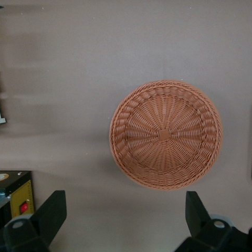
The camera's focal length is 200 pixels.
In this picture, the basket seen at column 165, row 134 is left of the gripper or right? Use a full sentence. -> With respect to the fingers, the basket seen at column 165, row 134 is located on the right.
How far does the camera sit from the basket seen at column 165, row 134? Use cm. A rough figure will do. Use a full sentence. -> The camera is separated from the basket seen at column 165, row 134 by 57 cm.
